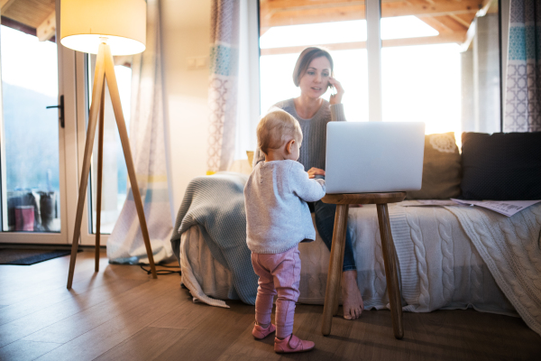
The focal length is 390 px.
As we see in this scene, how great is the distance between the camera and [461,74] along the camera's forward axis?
2.65m

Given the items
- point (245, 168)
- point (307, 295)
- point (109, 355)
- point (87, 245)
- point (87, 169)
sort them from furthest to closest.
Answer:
point (87, 245), point (245, 168), point (87, 169), point (307, 295), point (109, 355)

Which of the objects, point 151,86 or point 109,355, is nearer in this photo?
point 109,355

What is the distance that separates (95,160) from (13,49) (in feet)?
3.74

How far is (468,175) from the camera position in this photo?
2.14 metres

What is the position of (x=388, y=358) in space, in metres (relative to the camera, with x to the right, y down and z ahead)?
(0.36, 0.55, 1.21)

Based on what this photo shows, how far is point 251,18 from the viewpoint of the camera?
2971mm

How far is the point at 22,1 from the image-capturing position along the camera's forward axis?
3.15 m

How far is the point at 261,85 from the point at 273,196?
1.88 metres

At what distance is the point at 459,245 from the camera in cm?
165

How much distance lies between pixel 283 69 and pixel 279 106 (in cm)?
101

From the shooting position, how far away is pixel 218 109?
2645 mm

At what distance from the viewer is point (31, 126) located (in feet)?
10.4

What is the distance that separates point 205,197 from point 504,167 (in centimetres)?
152

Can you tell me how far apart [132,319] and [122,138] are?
1041mm

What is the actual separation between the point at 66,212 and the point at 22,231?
47cm

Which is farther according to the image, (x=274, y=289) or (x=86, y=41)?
(x=86, y=41)

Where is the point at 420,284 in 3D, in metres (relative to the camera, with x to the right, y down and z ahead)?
(0.62, 0.43, 1.64)

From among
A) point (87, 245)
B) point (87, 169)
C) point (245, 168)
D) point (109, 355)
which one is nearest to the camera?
point (109, 355)

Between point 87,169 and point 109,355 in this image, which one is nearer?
point 109,355

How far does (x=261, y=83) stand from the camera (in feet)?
9.77

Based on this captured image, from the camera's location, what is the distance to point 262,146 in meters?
1.31

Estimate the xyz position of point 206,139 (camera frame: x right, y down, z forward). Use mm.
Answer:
(-443, -286, 2748)
